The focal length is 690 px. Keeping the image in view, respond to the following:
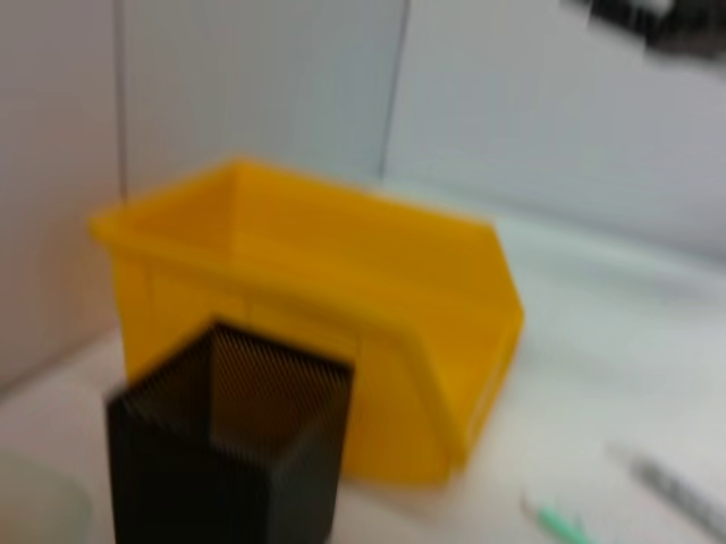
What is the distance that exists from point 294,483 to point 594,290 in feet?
1.230

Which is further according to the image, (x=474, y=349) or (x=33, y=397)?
(x=474, y=349)

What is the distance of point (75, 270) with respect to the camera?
16.66 inches

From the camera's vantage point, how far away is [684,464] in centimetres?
39.8

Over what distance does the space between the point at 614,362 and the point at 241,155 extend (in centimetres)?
31.3

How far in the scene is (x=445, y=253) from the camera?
0.424 m

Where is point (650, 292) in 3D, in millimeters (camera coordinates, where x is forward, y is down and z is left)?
(565, 14, -239)

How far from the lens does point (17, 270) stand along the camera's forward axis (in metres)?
0.384

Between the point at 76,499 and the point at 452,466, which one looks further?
the point at 452,466

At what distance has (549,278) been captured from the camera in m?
0.568

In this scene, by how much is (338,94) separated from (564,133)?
235 millimetres

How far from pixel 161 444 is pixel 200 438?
1.9 cm

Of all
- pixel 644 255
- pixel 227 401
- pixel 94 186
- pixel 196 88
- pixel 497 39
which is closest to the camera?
pixel 227 401

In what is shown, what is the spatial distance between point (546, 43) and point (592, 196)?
0.162m

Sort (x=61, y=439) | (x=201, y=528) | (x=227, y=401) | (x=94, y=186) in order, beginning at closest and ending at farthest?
(x=201, y=528) → (x=227, y=401) → (x=61, y=439) → (x=94, y=186)

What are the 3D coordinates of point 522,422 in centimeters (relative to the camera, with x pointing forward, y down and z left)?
(41.2, 8.7, -9.9)

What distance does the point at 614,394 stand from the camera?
44.4 centimetres

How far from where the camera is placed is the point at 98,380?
0.408 metres

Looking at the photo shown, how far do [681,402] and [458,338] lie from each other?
14.6 cm

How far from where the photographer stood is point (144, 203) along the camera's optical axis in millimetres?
382

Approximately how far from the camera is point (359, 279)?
462 mm

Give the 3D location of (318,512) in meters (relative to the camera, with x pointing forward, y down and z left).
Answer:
(0.300, 0.103, 0.016)

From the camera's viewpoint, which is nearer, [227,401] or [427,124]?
[227,401]
